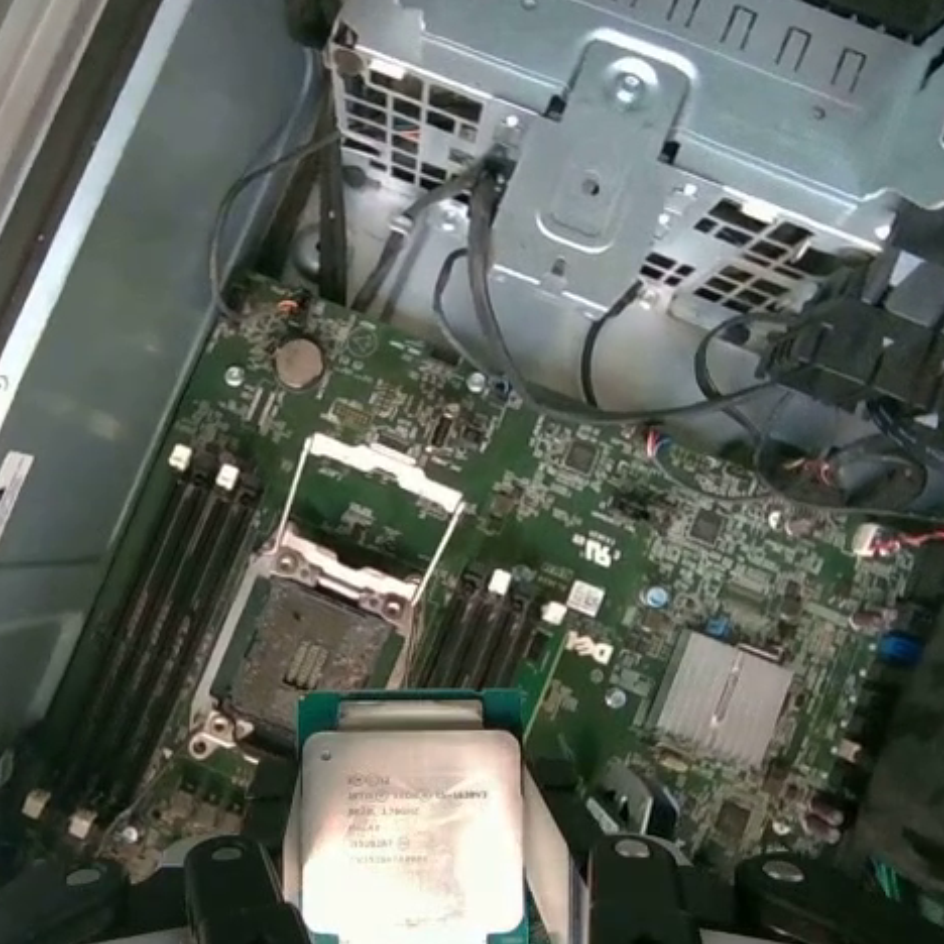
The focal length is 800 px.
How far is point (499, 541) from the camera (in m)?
0.329
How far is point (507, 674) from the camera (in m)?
0.318
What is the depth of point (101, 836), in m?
0.312
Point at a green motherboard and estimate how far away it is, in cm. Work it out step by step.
Position in the image: (676, 612)
Endpoints: (158, 467), (855, 699)
Span in the image = √((855 - 158)² + (699 - 467)²) = 735 px
Real span ≈ 30.0 cm
Depth = focal length × real span / span in the image = 800 × 30.0 / 735 = 32.7 cm
